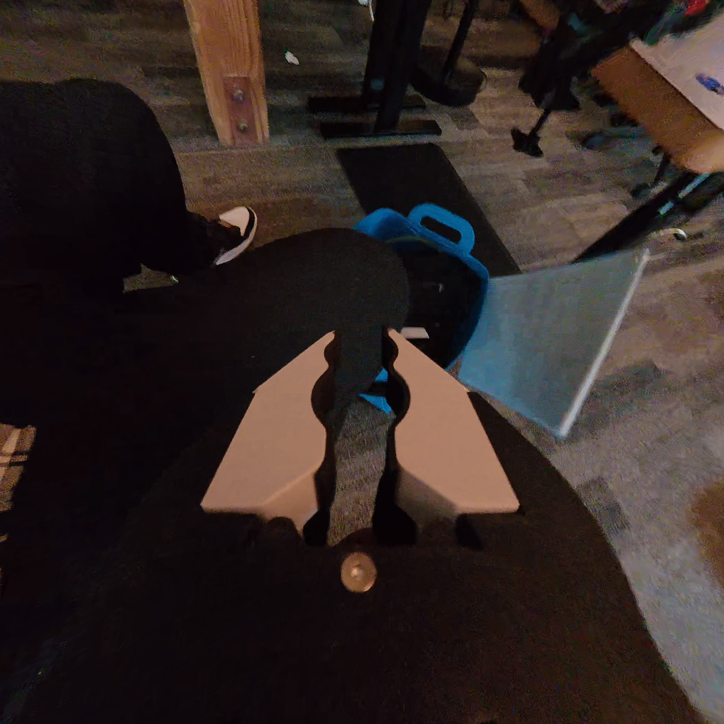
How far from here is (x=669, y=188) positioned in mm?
546

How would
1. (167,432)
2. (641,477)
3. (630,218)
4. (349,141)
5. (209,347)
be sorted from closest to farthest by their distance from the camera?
(167,432) → (209,347) → (630,218) → (641,477) → (349,141)

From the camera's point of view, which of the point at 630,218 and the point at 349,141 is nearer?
the point at 630,218

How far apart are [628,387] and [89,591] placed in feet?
4.622

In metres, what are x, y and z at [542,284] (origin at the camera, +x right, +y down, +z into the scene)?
(0.363, -0.156, 0.613)

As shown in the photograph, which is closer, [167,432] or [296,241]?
[167,432]

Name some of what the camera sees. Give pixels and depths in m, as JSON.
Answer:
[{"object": "wooden post", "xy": [227, 70], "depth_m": 0.950}, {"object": "grey-blue flat panel", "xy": [548, 333], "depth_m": 0.564}]

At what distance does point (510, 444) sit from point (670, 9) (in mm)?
360

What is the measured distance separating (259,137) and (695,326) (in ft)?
6.265

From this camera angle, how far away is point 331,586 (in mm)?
48

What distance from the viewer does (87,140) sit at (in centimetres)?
24.9

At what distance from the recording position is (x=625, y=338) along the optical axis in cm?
115.6

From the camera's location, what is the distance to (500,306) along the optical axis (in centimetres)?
73.5

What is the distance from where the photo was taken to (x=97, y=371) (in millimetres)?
192

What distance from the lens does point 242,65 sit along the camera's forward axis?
0.951 meters

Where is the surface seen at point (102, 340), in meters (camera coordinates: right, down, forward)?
(-0.172, -0.014, 0.201)

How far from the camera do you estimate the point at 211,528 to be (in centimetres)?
5.9

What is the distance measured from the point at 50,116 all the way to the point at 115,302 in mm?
157
